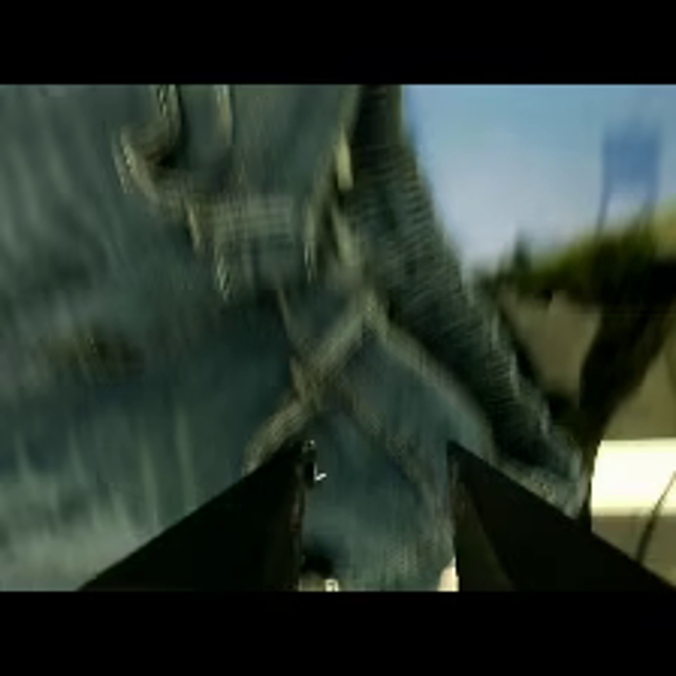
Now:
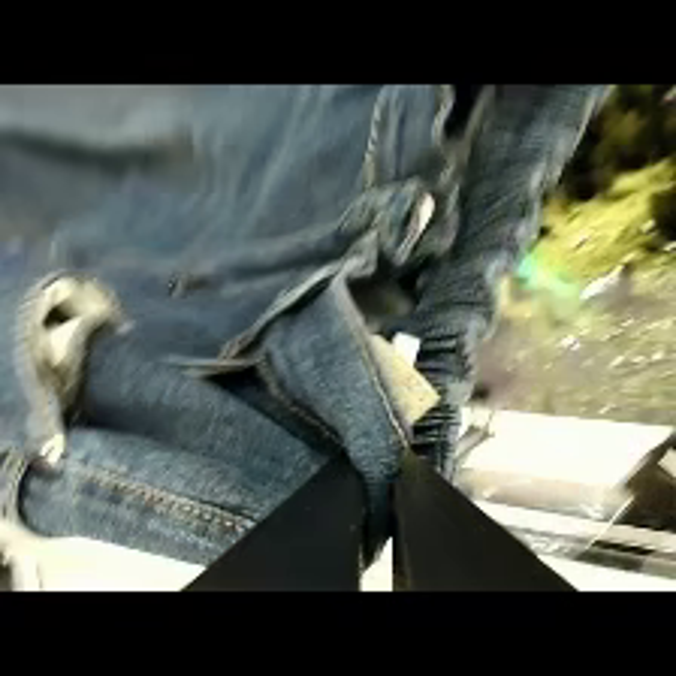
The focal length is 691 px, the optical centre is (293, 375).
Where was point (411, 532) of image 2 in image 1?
on the gripper
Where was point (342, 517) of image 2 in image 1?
on the gripper
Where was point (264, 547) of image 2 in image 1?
on the gripper
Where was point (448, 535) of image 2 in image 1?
on the gripper
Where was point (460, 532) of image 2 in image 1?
on the gripper
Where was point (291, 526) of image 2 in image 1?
on the gripper
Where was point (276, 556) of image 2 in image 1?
on the gripper
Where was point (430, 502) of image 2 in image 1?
on the gripper
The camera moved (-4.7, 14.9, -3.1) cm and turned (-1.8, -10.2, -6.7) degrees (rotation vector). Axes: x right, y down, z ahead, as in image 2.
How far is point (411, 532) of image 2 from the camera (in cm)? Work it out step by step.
In image 1: it moves with the camera, so can't triangulate
Estimated depth ≈ 11.7 cm
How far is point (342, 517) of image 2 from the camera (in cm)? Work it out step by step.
In image 1: it moves with the camera, so can't triangulate
Estimated depth ≈ 12.2 cm
